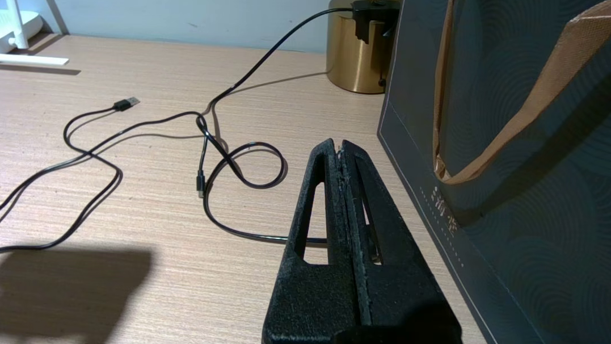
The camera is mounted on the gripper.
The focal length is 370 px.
Of the two, the spot at (357, 8) and the bag seen at (538, 186), the one nearest the camera is the bag seen at (538, 186).
By my estimate, the spot at (22, 230) is 13.6 inches from the camera.
Of the spot at (601, 318) and the spot at (16, 137), the one farther from the camera is the spot at (16, 137).
The camera is separated from the spot at (158, 93) by 20.3 inches.
